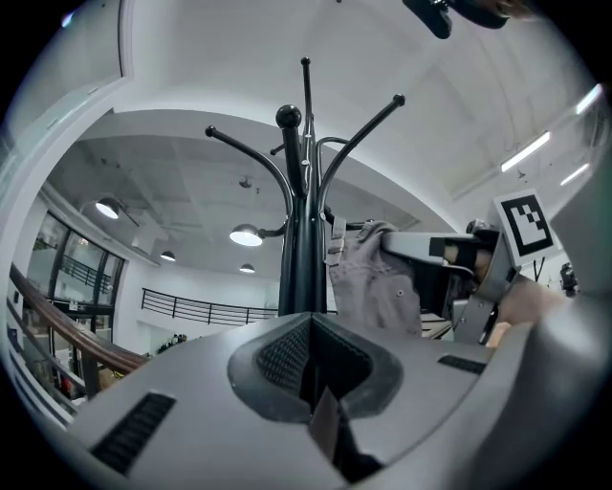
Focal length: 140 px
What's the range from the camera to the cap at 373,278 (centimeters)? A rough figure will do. The cap at 373,278 sits about 15 centimeters away.
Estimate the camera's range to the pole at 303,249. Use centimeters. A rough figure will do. 17 centimeters, roughly.
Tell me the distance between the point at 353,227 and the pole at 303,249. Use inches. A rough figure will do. 4 inches
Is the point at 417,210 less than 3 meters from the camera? Yes.
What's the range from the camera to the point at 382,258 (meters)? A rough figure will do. The depth is 0.16 meters.
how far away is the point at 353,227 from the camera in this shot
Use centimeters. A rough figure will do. Somewhere near 23 centimeters.
